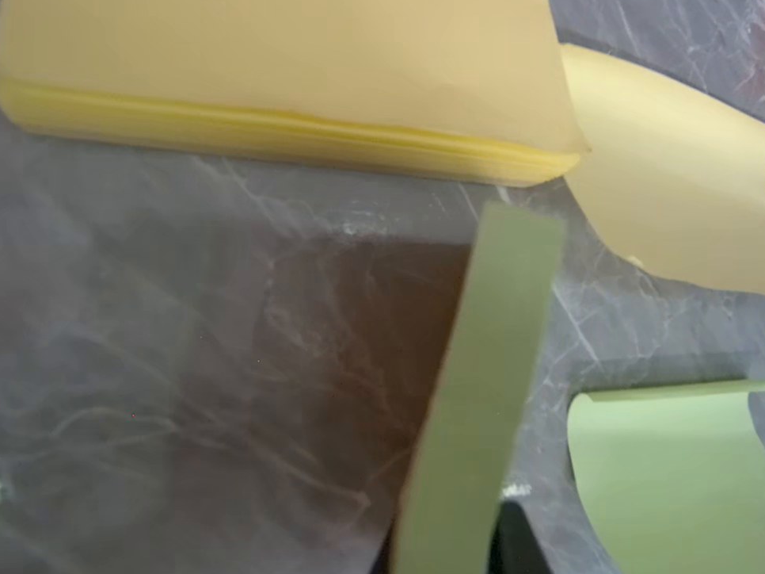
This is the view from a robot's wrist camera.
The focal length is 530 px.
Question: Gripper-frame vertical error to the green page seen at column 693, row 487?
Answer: Move the gripper 4.0 centimeters down.

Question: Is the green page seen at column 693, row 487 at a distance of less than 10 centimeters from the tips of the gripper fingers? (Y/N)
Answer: Y

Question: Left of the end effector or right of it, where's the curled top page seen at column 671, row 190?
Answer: Right, as far as I can tell.

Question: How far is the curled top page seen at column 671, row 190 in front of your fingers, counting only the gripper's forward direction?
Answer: 7.8 centimeters along the approach axis.

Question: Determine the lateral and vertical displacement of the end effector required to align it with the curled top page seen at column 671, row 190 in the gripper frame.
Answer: You'd move 6.0 centimeters right and 2.9 centimeters up.

